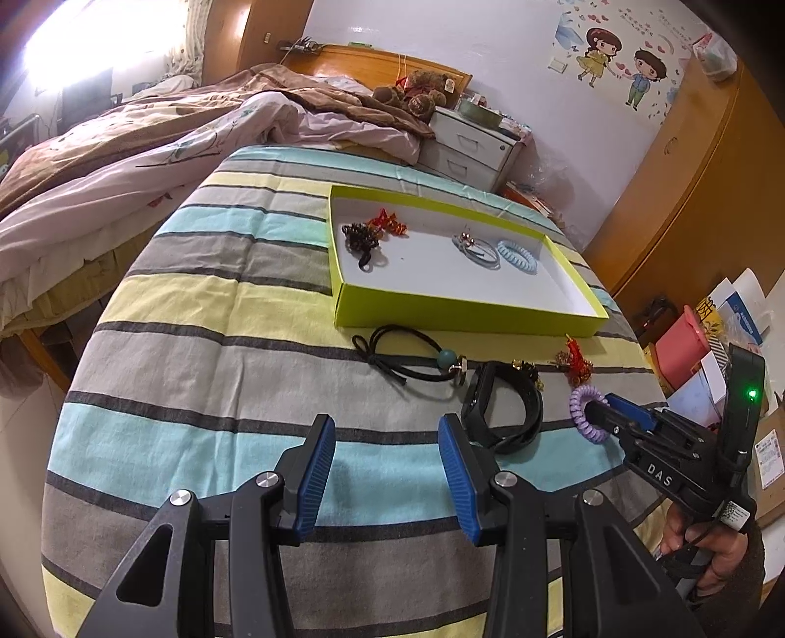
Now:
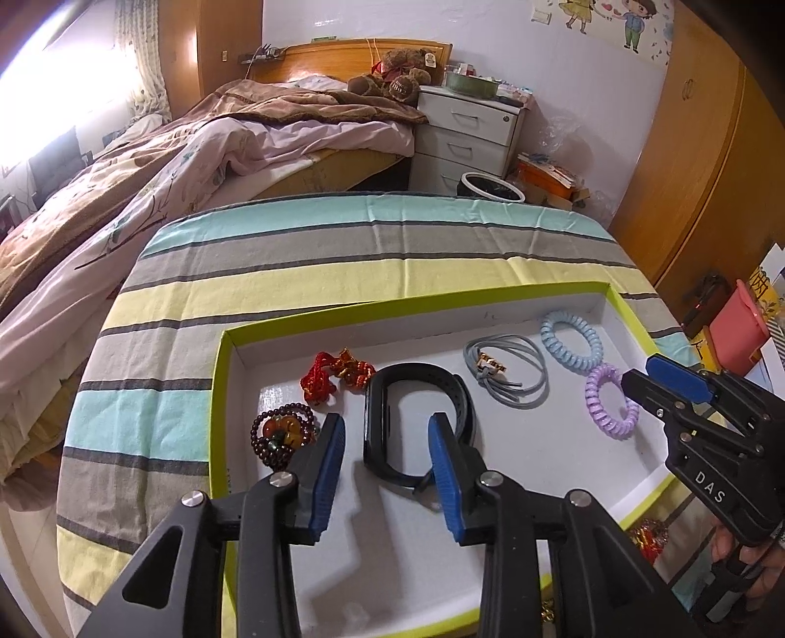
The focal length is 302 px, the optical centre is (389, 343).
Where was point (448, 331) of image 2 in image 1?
[444, 228]
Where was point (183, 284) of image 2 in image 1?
[274, 176]
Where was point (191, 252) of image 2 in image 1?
[276, 164]
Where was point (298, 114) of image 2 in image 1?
[331, 106]
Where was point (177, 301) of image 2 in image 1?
[273, 182]
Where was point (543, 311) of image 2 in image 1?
[499, 237]
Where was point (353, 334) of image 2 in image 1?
[396, 210]
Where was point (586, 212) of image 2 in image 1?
hidden
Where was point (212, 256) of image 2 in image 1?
[294, 170]
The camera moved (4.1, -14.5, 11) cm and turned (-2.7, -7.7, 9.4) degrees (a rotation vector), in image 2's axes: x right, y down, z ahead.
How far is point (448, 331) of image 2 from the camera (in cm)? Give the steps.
Match in image 1: (444, 228)
Lens distortion: too large to triangulate
Estimated depth ≈ 18.5 cm
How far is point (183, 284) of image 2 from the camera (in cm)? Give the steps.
Match in image 1: (274, 176)
Lens distortion: too large to triangulate
Estimated depth ≈ 20.3 cm
